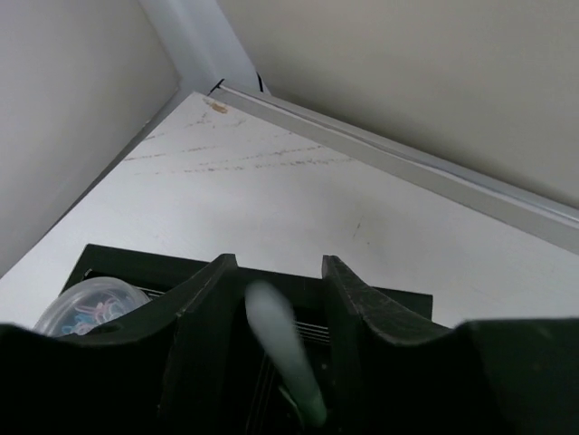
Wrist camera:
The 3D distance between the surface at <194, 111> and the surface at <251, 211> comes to 18 centimetres.
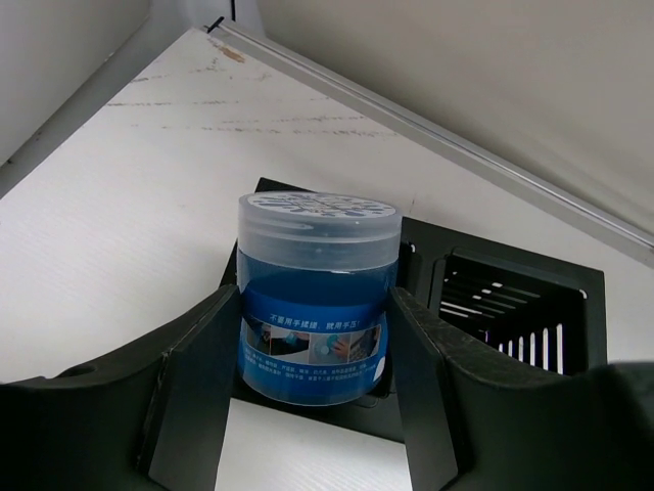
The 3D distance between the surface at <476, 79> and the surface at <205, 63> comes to 27 centimetres.
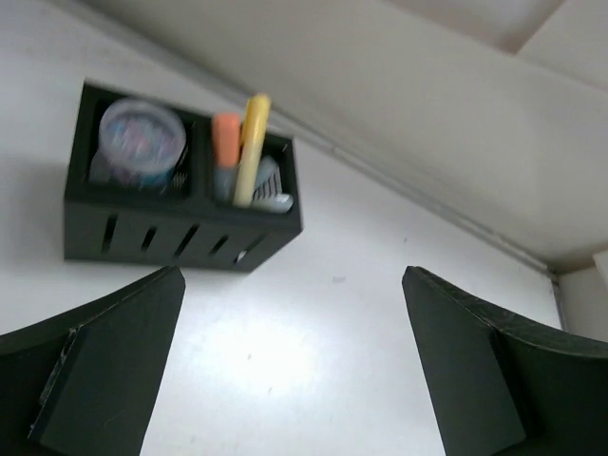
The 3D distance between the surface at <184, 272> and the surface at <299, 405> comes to 19 centimetres.
